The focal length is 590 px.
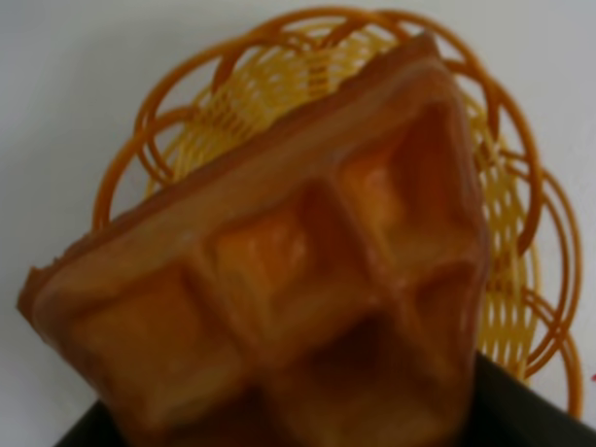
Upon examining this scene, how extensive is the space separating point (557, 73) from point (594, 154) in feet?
0.091

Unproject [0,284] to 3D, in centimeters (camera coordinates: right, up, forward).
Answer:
(-9.6, -2.0, 19.2)

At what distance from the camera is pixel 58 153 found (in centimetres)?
18.9

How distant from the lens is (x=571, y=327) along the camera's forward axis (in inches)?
7.52

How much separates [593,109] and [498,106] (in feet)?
0.099

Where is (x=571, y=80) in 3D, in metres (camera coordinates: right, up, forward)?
(0.084, 0.044, 0.183)

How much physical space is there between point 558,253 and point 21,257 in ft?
0.563

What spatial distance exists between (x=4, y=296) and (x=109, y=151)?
0.191ft

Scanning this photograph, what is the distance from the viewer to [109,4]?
0.608 ft

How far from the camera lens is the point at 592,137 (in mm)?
185

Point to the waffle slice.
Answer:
[270, 271]

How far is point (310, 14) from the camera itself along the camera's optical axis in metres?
0.180

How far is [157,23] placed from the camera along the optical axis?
184mm

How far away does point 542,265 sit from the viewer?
0.623 feet

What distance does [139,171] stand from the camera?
0.189 meters
